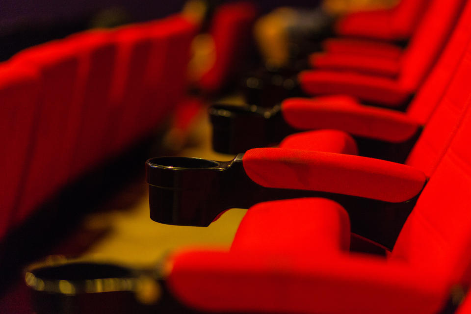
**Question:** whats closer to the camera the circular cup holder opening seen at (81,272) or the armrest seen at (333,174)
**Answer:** The circular cup holder opening is in front.

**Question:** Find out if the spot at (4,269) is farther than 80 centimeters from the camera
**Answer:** Yes.

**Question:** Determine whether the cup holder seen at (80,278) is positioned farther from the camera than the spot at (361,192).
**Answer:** No.

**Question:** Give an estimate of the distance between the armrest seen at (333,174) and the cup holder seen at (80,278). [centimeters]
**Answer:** Approximately 36.7 centimeters.

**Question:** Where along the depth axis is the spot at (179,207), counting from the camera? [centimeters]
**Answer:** Estimated at 113.4 centimeters.

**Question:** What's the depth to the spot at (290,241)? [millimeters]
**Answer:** Somewhere near 992 millimeters.

